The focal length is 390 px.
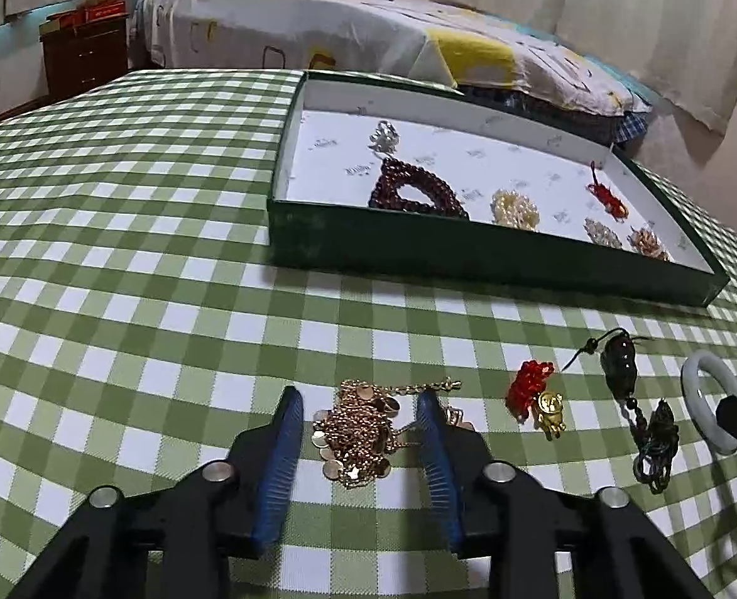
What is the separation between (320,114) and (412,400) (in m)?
0.258

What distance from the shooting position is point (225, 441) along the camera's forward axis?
114 mm

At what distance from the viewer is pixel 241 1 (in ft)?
2.438

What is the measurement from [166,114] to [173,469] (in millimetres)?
298

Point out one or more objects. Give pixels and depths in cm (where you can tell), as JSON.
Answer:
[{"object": "wooden nightstand", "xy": [85, 53], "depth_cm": 119.4}, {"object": "cord", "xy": [634, 401]}, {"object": "green tray", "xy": [487, 260], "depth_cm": 17.5}, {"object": "dark bead bracelet", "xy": [414, 194]}, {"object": "gold coin chain", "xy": [361, 436]}]

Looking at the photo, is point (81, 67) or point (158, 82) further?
point (81, 67)

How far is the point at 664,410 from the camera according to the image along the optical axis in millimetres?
141

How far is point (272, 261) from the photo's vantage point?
0.173m

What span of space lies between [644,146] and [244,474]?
1914 millimetres

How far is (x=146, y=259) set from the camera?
0.527 feet

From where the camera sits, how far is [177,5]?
3.429 ft

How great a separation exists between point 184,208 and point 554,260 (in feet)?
0.641

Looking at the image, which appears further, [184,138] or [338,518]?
[184,138]

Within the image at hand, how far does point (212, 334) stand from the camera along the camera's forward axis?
14.1 cm

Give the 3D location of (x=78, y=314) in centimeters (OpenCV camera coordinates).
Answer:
(-12.5, 0.6, 13.2)

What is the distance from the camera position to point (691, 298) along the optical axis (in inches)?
8.44

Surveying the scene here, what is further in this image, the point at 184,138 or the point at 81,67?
the point at 81,67

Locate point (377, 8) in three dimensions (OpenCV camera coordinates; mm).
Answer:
(19, -537, 567)
